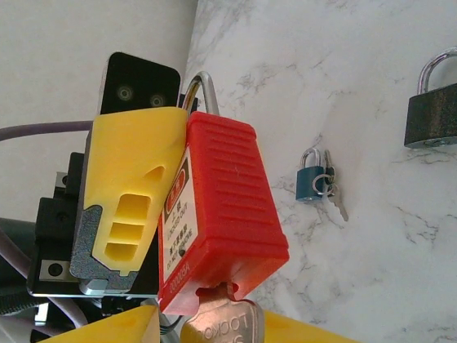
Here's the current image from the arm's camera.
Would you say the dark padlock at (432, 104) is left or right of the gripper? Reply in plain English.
From the hand's current position, the dark padlock at (432, 104) is to the right.
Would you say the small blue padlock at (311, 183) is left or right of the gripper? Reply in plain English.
From the hand's current position, the small blue padlock at (311, 183) is to the right.
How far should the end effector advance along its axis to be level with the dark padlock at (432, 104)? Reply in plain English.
For the fingertips to be even with the dark padlock at (432, 104), the arm must advance 0.102 m.
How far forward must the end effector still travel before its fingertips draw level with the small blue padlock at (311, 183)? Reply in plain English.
The forward offset of the small blue padlock at (311, 183) from the gripper's fingertips along the gripper's axis is 0.159 m.
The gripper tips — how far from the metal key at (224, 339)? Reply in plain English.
From the fingertips, the distance to the metal key at (224, 339) comes to 0.019 m.
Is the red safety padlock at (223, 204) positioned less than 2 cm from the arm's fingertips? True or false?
false
